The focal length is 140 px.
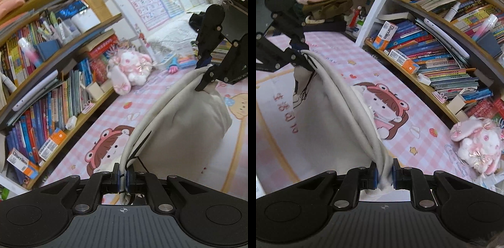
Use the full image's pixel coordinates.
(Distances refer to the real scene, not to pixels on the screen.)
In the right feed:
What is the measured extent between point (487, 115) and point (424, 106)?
290 millimetres

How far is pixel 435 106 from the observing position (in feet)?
2.004

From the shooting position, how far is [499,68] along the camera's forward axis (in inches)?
13.63

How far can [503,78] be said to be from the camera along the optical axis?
1.367ft

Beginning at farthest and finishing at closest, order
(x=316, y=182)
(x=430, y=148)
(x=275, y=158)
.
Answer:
(x=430, y=148) → (x=275, y=158) → (x=316, y=182)

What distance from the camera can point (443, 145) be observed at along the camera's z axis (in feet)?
1.483

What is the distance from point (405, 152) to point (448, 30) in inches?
19.65

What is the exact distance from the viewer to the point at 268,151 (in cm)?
21.1

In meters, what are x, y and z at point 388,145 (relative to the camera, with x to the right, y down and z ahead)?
(0.020, 0.051, 0.352)

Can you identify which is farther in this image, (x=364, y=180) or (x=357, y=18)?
(x=357, y=18)

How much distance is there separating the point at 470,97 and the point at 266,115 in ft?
2.303

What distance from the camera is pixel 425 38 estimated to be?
54.7cm

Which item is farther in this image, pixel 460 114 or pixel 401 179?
pixel 460 114

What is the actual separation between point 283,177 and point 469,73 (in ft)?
2.328

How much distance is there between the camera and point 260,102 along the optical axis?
0.257 m

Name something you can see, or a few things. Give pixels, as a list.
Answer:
- shirt (350, 103)

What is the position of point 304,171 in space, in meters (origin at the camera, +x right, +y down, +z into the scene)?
(-0.135, 0.085, 0.224)

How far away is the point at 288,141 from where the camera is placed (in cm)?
24.3
